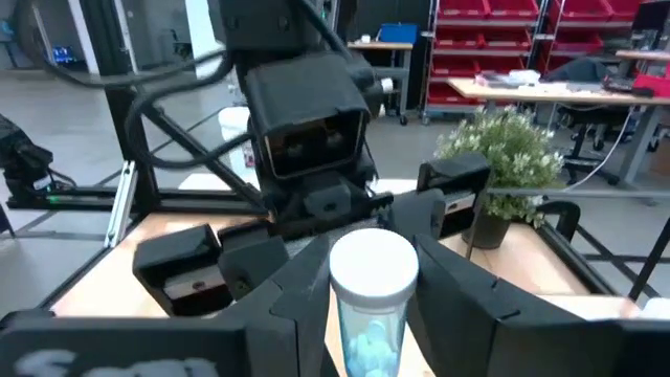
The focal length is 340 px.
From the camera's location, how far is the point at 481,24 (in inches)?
136.75

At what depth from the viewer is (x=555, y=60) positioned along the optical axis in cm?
345.9

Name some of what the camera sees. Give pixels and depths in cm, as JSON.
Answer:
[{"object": "white cap", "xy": [374, 261], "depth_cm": 9.9}]

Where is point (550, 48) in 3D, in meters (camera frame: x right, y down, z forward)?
(2.165, -1.428, 3.399)

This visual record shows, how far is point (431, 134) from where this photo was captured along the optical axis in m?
3.632

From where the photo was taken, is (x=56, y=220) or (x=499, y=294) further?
(x=56, y=220)

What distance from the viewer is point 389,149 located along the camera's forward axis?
322.1 cm

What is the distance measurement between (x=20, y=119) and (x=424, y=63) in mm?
4608

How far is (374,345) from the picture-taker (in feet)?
0.351

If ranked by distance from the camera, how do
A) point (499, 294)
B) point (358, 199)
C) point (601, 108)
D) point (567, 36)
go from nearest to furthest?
1. point (499, 294)
2. point (358, 199)
3. point (601, 108)
4. point (567, 36)

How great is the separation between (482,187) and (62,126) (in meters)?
4.792

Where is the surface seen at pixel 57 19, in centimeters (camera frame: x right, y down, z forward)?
(-362.0, -220.5, 435.0)

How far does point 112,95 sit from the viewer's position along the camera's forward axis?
549mm

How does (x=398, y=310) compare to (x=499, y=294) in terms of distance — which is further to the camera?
(x=398, y=310)

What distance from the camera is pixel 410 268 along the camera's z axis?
0.315 ft

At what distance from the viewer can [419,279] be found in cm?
9.4

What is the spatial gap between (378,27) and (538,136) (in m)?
3.673

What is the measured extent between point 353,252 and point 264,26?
0.434 feet
